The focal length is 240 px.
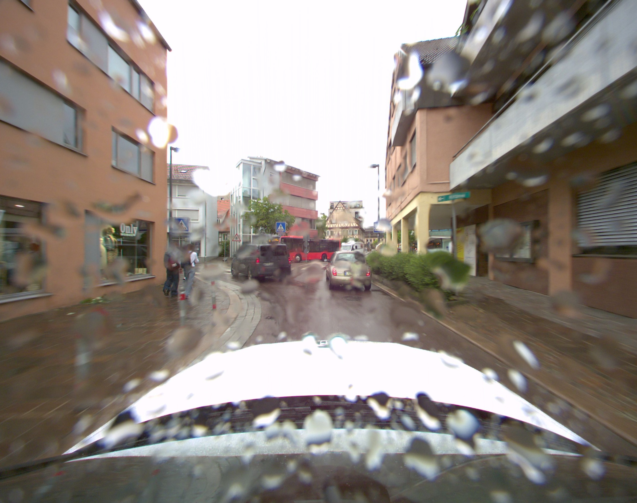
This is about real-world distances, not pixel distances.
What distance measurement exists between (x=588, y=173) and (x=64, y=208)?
12.8 meters

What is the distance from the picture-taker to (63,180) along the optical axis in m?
6.27

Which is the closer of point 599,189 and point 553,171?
point 599,189

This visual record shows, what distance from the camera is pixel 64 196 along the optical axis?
629cm

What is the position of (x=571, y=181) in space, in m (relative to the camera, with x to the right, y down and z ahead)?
(6.02, -1.64, 5.77)

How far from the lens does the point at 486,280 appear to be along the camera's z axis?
30.2 ft

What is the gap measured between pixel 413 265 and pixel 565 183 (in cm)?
407

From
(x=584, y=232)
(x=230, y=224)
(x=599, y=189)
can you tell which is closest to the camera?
(x=599, y=189)

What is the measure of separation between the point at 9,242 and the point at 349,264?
9.21 meters

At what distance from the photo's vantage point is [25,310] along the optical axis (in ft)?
17.8

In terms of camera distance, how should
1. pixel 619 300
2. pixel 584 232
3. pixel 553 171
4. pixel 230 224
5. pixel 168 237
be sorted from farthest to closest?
pixel 230 224, pixel 168 237, pixel 553 171, pixel 584 232, pixel 619 300

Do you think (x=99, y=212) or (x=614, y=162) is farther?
(x=99, y=212)

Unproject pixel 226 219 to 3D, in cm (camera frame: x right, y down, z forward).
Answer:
(-1694, -528, 4195)

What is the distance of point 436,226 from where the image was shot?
18.5 meters

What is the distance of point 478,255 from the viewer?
10452mm

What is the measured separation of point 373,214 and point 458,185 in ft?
17.5

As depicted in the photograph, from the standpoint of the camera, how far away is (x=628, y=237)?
4617mm

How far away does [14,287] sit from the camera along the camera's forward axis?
564cm

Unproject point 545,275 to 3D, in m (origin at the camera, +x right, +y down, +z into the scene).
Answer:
(6.12, 0.68, 6.55)

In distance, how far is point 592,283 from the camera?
17.1ft

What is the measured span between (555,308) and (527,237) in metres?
2.83

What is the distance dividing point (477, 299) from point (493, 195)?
5.01 metres

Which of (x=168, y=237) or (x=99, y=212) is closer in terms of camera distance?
(x=99, y=212)
